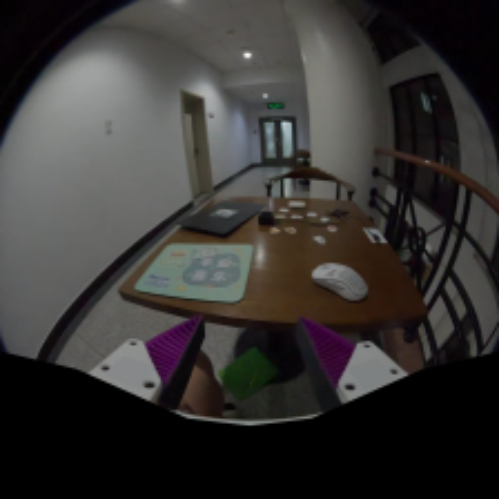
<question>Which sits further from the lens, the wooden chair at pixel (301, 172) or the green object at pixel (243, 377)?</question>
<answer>the wooden chair</answer>
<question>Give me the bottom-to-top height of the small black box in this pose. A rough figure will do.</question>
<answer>3 centimetres</answer>
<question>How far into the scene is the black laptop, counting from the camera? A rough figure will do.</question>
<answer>71 centimetres</answer>
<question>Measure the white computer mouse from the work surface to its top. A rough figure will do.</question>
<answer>4 centimetres</answer>
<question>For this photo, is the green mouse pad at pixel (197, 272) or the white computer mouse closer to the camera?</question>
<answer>the white computer mouse</answer>
